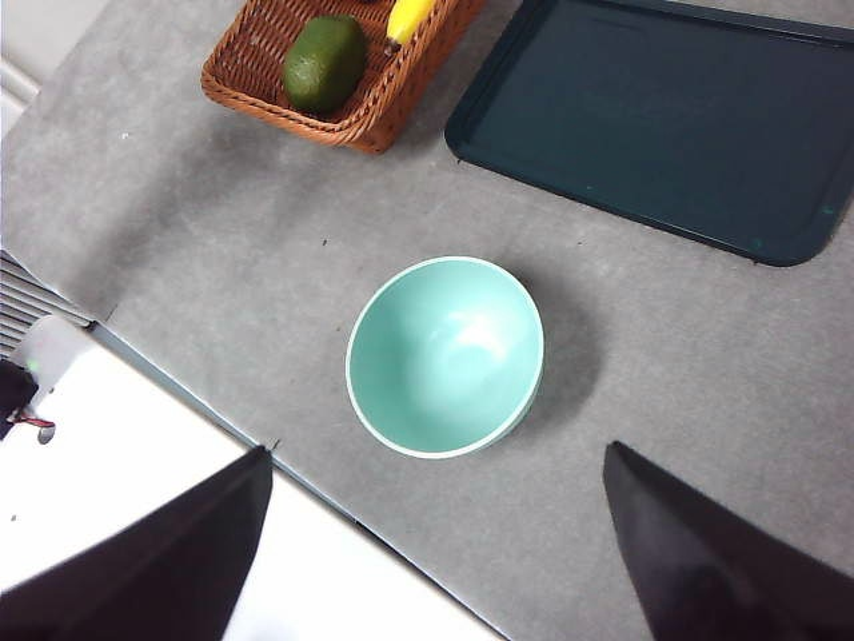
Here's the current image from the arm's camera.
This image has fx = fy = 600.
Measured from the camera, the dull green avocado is 465 mm away.
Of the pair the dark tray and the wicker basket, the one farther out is the wicker basket.
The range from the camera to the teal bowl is 398 mm.
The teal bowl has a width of 115 mm.
